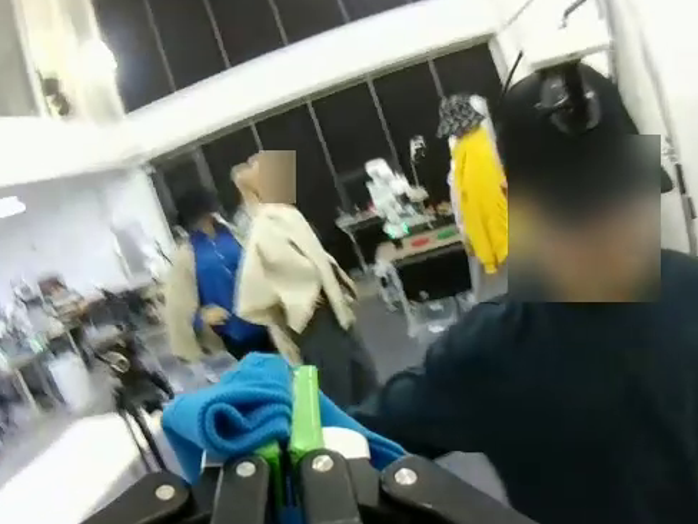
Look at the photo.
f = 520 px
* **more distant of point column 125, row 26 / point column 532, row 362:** point column 125, row 26
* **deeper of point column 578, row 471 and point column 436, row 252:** point column 436, row 252
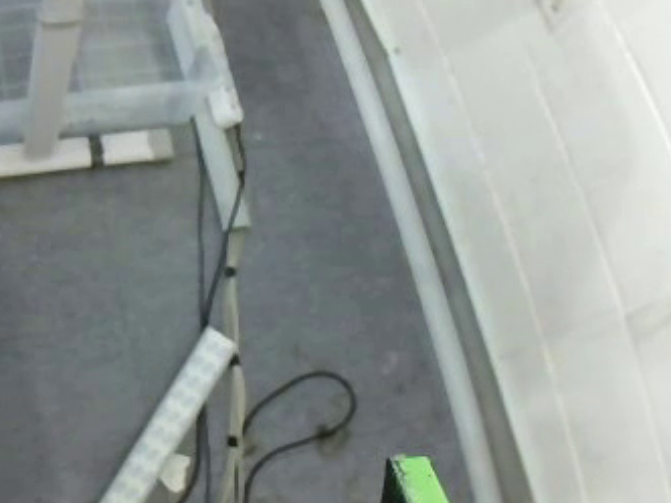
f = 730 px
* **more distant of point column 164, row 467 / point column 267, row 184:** point column 267, row 184
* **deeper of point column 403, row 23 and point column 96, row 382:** point column 403, row 23
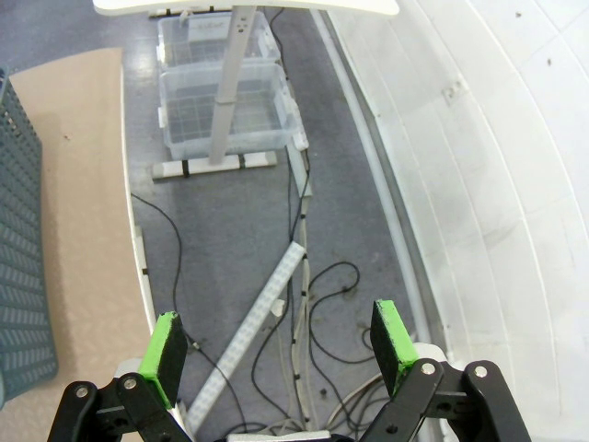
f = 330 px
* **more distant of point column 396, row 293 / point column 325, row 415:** point column 396, row 293
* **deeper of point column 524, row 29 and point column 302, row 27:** point column 302, row 27
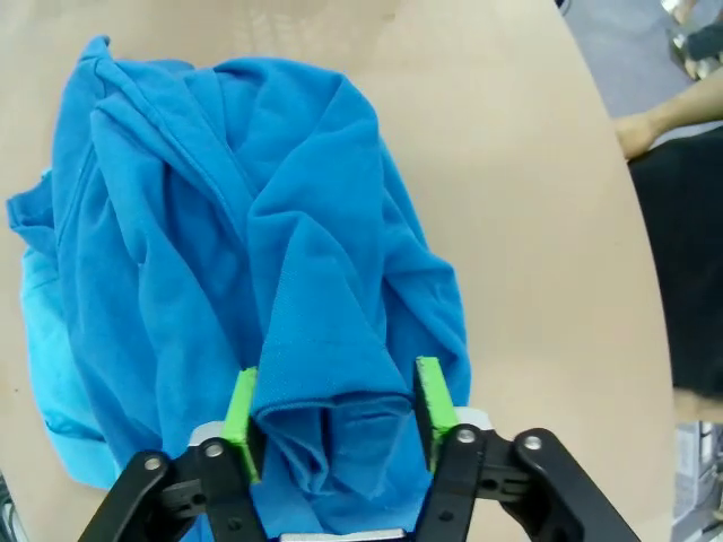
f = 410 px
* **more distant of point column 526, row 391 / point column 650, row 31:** point column 650, row 31
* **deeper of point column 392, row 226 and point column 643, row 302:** point column 643, row 302
